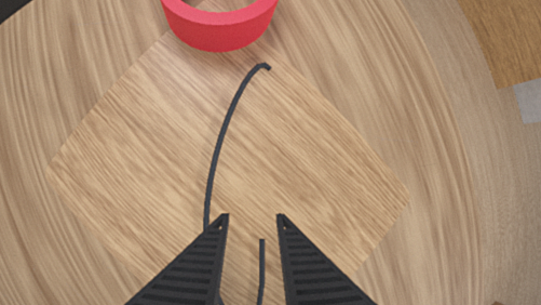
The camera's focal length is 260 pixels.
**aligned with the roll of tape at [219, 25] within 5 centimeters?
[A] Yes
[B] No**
B

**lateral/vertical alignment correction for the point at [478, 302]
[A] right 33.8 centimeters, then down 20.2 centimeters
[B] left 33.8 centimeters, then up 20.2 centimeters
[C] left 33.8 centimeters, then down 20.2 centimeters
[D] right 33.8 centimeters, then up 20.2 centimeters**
A

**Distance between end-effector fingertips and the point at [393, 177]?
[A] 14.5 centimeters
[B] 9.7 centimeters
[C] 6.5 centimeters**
A

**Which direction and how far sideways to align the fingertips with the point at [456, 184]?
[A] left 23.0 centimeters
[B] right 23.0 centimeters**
B

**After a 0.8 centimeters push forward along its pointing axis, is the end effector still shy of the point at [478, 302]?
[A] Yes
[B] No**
A

